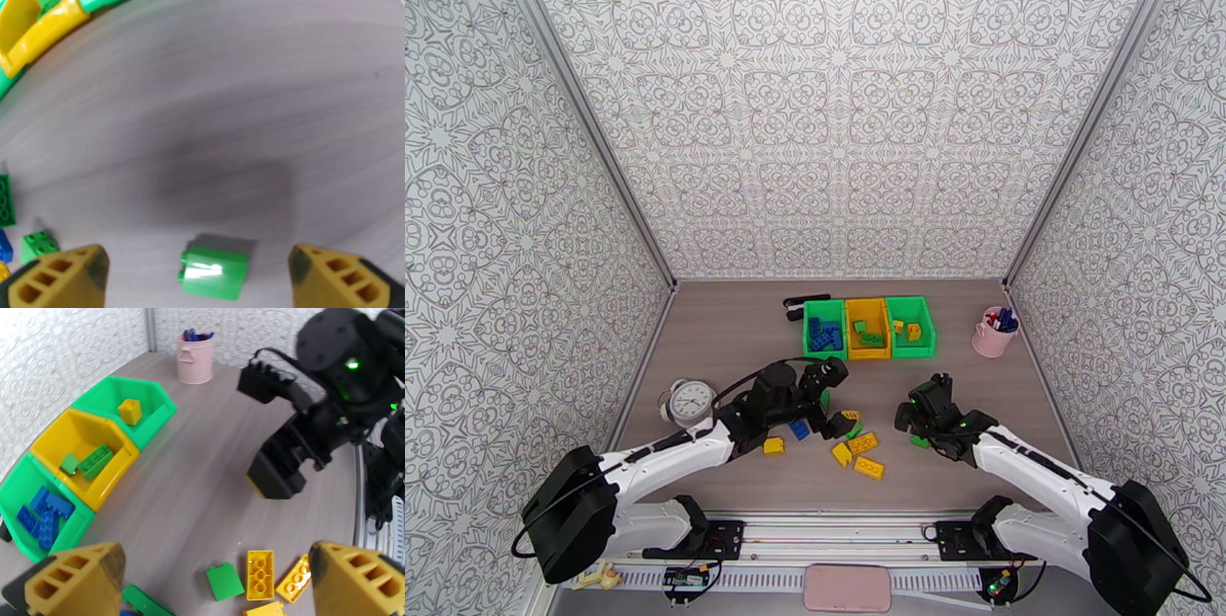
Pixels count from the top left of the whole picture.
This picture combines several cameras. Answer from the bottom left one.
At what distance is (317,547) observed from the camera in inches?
3.34

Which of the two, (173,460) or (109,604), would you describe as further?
(173,460)

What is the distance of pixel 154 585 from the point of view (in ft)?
0.714

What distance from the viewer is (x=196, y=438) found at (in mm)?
384

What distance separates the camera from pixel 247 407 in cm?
44.9

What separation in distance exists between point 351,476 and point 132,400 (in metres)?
0.450

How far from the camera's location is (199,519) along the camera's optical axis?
28.3 cm

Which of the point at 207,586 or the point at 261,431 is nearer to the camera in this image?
the point at 207,586

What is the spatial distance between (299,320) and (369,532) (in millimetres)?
548

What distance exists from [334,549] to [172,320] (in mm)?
772

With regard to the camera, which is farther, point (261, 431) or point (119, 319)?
point (119, 319)

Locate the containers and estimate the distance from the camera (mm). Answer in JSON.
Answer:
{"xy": [106, 482], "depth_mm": 272}

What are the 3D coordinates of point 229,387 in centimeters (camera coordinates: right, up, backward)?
(4.1, 16.5, -50.0)

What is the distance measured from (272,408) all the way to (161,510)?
1.051ft

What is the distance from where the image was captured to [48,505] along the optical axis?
0.244 m

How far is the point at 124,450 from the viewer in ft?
0.998

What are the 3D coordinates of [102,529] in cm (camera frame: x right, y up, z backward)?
(-16.0, -10.8, -26.2)

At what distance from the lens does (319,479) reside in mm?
329
